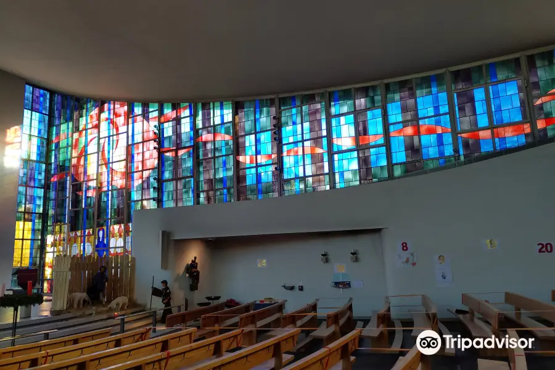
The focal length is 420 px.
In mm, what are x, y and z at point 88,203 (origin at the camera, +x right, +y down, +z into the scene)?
(-7242, 721, 15930)

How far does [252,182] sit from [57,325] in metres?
6.54

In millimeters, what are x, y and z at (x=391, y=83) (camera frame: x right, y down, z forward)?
(3258, -2905, 11906)

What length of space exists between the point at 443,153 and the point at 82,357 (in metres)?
9.55

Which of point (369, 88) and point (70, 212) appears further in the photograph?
point (70, 212)

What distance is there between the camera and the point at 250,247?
1152 centimetres

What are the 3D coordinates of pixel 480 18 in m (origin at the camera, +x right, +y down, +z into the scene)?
(4.37, -3.59, 8.97)

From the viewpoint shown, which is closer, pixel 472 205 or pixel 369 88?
pixel 472 205

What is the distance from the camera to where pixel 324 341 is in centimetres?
654

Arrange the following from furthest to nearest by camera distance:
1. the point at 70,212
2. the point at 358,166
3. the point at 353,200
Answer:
the point at 70,212 → the point at 358,166 → the point at 353,200

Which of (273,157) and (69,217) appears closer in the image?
(273,157)

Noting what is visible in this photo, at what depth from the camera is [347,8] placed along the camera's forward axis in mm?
8867

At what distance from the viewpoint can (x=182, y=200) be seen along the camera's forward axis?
13883 mm

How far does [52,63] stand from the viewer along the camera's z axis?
1275 cm

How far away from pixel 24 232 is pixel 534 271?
16.5 m

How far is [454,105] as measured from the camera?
1095 centimetres

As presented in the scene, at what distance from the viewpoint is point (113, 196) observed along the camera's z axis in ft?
50.3

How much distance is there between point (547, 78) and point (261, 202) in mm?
7562

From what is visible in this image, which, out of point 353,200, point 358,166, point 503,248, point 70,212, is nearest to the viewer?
point 503,248

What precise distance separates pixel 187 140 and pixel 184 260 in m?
4.67

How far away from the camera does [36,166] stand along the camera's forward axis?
16.7m

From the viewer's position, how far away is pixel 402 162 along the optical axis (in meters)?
11.2

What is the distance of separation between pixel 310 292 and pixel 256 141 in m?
5.13
